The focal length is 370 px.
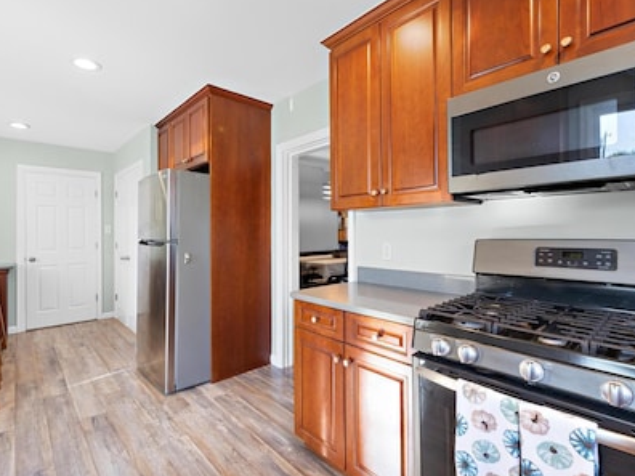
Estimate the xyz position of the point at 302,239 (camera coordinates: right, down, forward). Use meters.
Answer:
(-0.23, 0.01, 4.92)

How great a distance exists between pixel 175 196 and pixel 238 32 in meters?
1.26

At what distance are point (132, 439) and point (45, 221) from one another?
3671 mm

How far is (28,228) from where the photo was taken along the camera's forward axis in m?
4.43

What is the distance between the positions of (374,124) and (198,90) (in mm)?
1786

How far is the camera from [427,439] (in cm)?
138

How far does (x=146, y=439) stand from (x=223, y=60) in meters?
2.48

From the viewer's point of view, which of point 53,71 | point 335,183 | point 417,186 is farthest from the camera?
point 53,71

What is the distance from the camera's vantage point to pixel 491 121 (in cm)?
148

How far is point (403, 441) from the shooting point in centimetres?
155

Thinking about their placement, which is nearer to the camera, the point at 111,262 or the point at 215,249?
the point at 215,249

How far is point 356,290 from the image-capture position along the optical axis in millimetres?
2113

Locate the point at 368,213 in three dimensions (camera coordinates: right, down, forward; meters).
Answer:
(0.32, -0.16, 2.42)

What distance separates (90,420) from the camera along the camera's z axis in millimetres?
2379

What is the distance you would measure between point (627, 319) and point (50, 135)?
5408mm

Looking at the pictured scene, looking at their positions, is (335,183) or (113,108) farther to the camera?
(113,108)

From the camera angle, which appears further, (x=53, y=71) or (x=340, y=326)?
(x=53, y=71)

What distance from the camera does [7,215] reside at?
431 cm

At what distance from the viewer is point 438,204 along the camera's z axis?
6.06 feet

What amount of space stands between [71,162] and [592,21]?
555 centimetres

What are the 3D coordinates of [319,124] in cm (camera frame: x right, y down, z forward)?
(1, -91, 290)

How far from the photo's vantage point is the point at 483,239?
181 cm

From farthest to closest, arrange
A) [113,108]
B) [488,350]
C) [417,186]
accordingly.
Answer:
[113,108] → [417,186] → [488,350]
